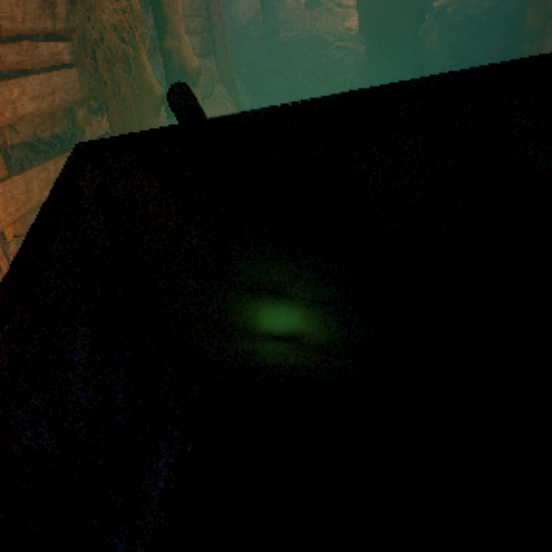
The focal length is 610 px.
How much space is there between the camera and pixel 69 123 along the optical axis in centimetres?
572

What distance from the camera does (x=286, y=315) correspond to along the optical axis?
1.41m

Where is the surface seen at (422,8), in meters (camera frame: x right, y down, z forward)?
(2.22, -4.10, 10.69)

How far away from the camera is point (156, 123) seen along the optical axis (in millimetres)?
5789

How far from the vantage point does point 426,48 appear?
39.0 ft

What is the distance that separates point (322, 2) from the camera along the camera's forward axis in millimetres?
14970

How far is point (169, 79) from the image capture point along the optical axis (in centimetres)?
718

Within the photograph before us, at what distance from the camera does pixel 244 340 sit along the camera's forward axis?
4.85 feet

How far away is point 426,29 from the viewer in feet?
40.4

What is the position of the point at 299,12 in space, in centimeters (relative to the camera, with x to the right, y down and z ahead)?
(41, -578, 1495)

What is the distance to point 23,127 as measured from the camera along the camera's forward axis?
5.09 meters
